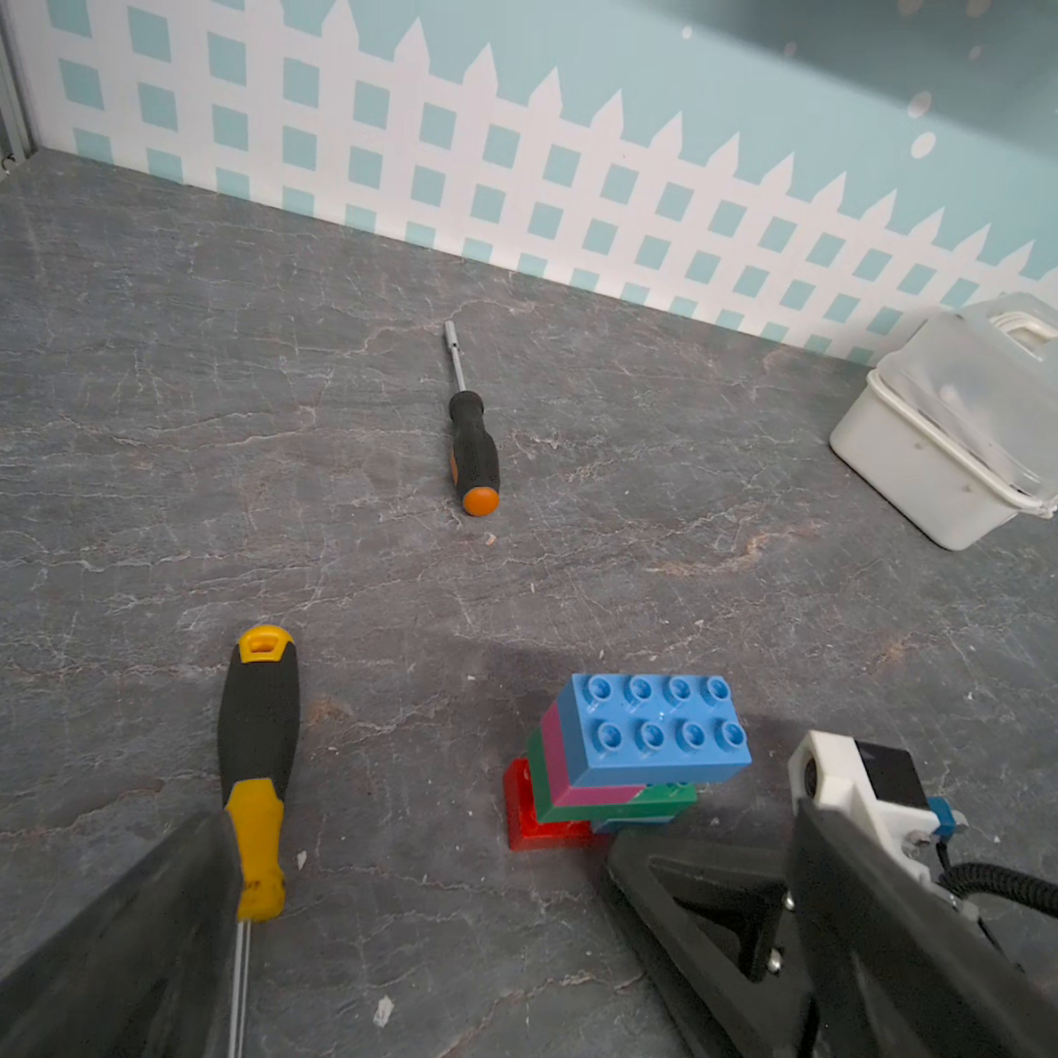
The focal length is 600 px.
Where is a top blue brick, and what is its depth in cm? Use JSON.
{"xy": [650, 727], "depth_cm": 21.5}
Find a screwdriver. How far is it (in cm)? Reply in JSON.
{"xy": [473, 446], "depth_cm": 37.6}
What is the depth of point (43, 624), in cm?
26.8
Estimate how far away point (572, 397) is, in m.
0.491
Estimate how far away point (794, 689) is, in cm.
36.3
